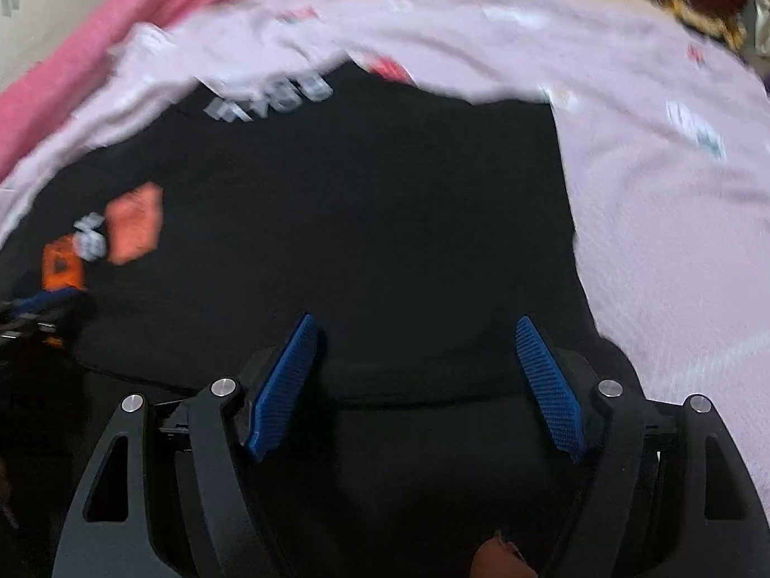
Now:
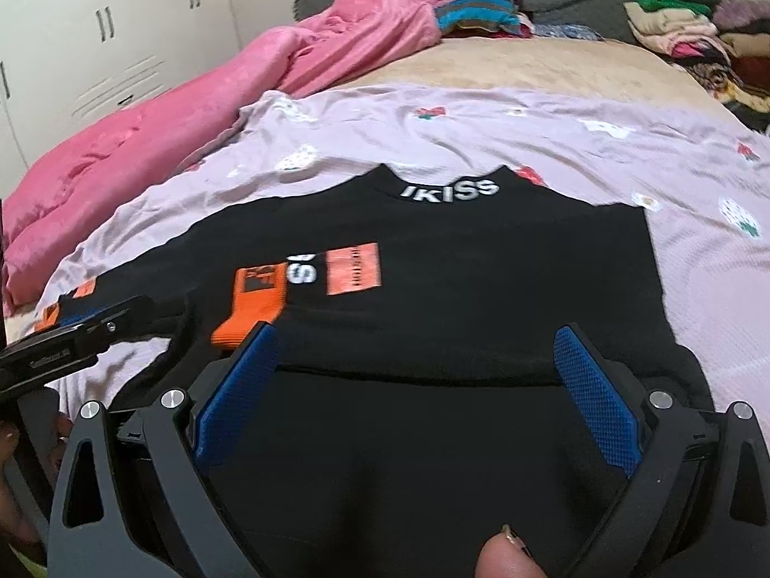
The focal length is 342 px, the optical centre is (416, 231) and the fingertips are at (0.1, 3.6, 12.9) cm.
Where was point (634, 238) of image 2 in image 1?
[539, 150]
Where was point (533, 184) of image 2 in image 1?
[386, 80]
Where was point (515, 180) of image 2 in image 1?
[363, 77]
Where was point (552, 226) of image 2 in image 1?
[415, 135]
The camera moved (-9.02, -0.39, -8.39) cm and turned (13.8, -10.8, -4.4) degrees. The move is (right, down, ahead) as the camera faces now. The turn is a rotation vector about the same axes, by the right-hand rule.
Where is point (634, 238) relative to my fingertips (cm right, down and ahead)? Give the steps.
Match in image 1: (539, 150)
Lens distortion: too large to triangulate
Depth ~ 25.4 cm
Right of the camera ~ 19.0 cm
Down from the camera ~ 0.5 cm
From the fingertips = (right, down, depth) - fingertips = (19.0, 0.5, 25.4) - (0.1, 3.6, 12.9) = (18.9, -3.1, 12.5) cm
Between the fingers? no
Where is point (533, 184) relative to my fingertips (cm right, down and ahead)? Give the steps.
Match in image 1: (386, 80)
Lens distortion: too large to triangulate
Depth ~ 33.1 cm
Right of the camera ~ 11.9 cm
Down from the camera ~ -4.9 cm
From the fingertips = (right, down, depth) - fingertips = (11.9, -4.9, 33.1) - (0.1, 3.6, 12.9) = (11.8, -8.5, 20.2) cm
Between the fingers? no
